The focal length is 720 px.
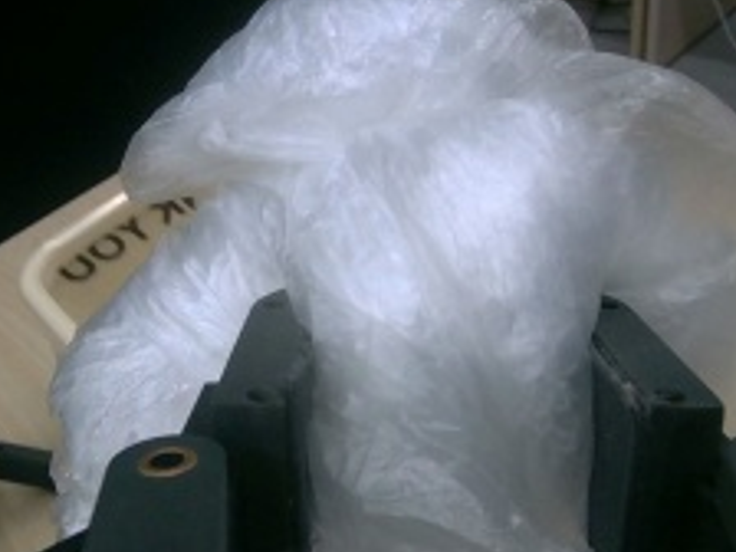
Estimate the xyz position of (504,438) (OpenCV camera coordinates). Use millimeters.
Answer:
(16, 20, 86)

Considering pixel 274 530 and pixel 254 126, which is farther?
pixel 254 126

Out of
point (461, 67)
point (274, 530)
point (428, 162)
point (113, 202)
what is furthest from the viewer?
point (113, 202)

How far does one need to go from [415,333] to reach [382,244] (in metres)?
0.013

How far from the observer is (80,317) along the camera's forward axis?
0.325 m

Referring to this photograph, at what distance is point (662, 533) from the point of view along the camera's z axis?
0.075m

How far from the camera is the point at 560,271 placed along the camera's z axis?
0.090 metres

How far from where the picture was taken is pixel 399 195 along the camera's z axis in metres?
0.095

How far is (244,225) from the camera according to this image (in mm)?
116

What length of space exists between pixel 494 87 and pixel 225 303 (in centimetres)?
5.4

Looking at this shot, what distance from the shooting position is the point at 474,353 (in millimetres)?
86

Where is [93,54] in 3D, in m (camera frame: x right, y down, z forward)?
(-0.481, -0.389, 1.254)

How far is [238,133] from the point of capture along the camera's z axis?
12.6 centimetres

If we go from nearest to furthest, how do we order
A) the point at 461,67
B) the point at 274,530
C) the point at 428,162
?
the point at 274,530
the point at 428,162
the point at 461,67

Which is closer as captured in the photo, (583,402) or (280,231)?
(583,402)

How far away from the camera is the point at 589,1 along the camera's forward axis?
2.145 metres

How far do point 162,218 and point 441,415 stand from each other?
280 mm

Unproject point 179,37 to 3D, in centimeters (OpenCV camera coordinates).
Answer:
(-35.4, -44.6, 134.1)

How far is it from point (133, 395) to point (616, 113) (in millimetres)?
83

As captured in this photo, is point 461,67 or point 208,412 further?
point 461,67

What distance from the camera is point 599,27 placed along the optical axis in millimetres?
2003
